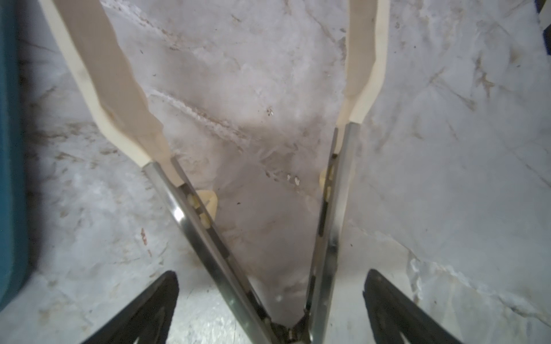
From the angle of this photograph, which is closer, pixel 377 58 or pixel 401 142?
pixel 377 58

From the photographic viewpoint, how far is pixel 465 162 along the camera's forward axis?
0.453 feet

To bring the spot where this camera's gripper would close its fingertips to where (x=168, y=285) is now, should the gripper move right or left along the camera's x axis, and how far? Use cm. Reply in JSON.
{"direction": "left", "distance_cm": 4.5}

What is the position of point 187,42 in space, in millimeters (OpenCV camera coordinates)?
(-55, -79, 127)

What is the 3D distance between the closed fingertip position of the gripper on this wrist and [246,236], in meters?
0.032

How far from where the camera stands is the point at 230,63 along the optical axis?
12.9cm

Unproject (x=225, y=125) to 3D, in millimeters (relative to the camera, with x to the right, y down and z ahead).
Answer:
(-29, -27, 125)

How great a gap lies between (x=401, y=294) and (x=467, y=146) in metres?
0.127

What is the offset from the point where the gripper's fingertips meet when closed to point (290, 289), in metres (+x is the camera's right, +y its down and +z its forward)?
(0.013, 0.020, 0.026)

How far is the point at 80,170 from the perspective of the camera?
0.380 feet

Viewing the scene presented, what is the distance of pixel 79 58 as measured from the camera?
0.214 feet

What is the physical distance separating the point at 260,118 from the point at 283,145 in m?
0.023

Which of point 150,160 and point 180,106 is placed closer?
point 150,160

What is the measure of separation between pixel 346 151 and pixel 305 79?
69 millimetres

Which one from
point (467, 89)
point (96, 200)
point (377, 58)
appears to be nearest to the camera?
point (377, 58)

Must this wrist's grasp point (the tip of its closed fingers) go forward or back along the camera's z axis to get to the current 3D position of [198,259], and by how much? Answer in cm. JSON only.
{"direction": "forward", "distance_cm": 2.3}

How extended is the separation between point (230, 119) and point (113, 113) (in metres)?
0.064

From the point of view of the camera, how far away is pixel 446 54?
0.144 m

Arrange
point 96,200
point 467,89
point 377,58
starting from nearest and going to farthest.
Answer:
point 377,58 → point 96,200 → point 467,89

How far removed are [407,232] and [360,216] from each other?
1.35 inches

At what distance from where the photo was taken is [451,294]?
0.425 ft

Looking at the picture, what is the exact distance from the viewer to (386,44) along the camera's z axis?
0.078 meters

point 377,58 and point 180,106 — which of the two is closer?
point 377,58

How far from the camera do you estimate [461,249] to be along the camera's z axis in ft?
0.435

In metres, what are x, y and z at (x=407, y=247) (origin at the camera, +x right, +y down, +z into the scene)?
(0.091, 0.049, 0.129)

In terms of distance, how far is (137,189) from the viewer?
0.386 ft

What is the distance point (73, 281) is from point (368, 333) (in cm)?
18.0
